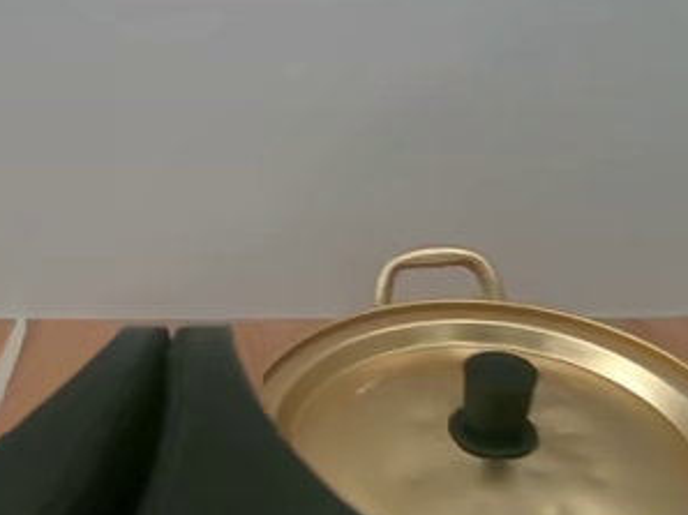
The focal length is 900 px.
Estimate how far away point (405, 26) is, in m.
0.444
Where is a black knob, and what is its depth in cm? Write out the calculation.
Position in the image: (490, 426)
Endpoints: (492, 352), (492, 458)
Span in the image = 458 − 352 = 106 px
Actual span ≈ 3.2 cm
Depth = focal length × actual span / span in the image = 900 × 3.2 / 106 = 27.2 cm
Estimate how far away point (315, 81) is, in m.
0.456
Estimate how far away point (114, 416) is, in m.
0.096
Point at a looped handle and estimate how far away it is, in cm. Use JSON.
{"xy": [435, 255], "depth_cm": 37.8}
